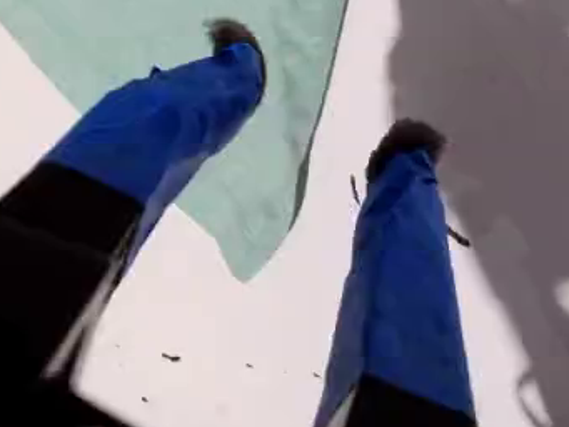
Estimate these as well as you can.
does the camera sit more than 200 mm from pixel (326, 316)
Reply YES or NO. YES
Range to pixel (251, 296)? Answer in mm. 343 mm
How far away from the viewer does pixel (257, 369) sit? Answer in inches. 13.7 in
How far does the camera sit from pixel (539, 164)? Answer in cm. 25.5 cm
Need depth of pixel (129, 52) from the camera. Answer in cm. 35.1 cm
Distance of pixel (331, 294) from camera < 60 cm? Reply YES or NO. YES
